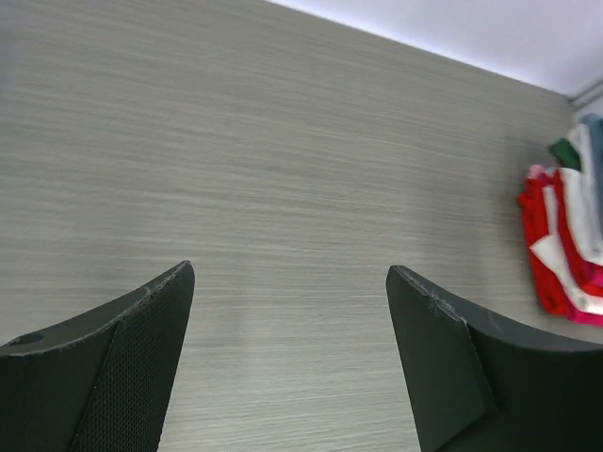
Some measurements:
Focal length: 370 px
(1) which one is more distant the surface at (353, 57) or the surface at (36, 257)
Solution: The surface at (353, 57)
(2) So how far away from us is the surface at (138, 230) in this picture? A rough figure will do.
Solution: 364 millimetres
(3) Which has the larger depth value, the surface at (403, 237) or the surface at (457, 39)?
Solution: The surface at (457, 39)
(4) Tell me how far into the scene the surface at (385, 117) sits, measured from the camera. A rough figure will do.
Solution: 535 millimetres
(5) What's the camera's distance to the surface at (206, 42)? A rough figure will do.
Solution: 465 millimetres
(6) Estimate the true distance between the surface at (36, 257) and the surface at (403, 237). A rough figure will do.
Solution: 397 millimetres
